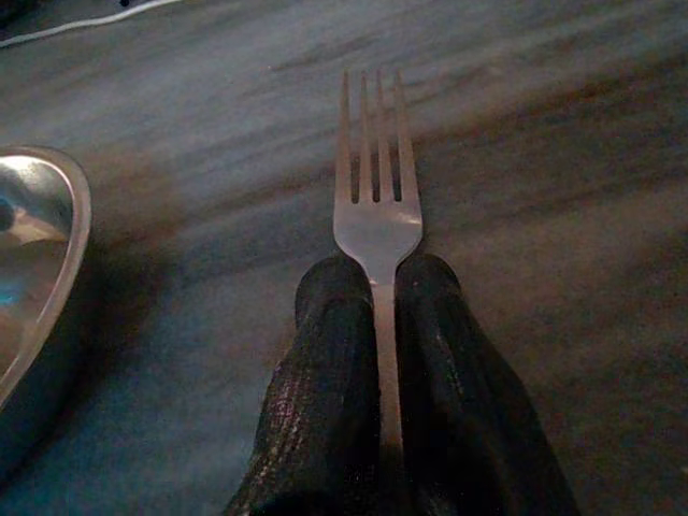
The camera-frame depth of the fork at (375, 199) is 12.5 cm.
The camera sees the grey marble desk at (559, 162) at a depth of 12.0 cm.
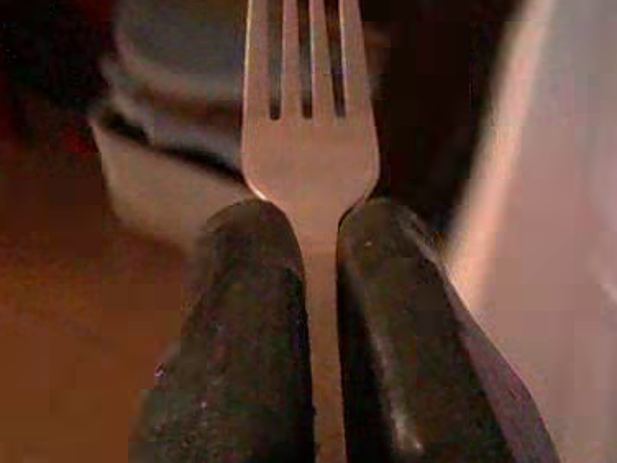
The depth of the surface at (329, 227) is 10.1 cm.
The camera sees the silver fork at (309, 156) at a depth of 11.1 cm.
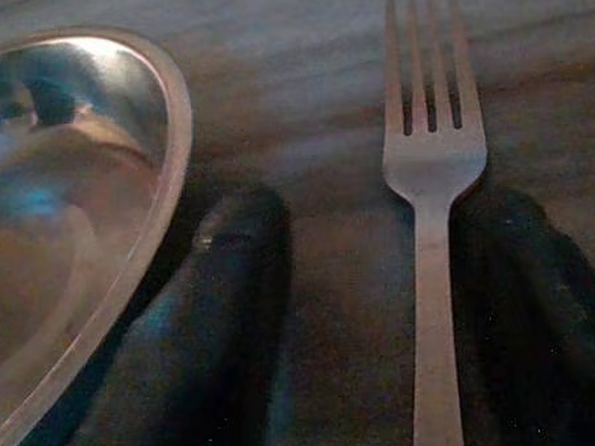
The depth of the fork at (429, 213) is 10.8 cm.
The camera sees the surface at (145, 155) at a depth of 15.2 cm.
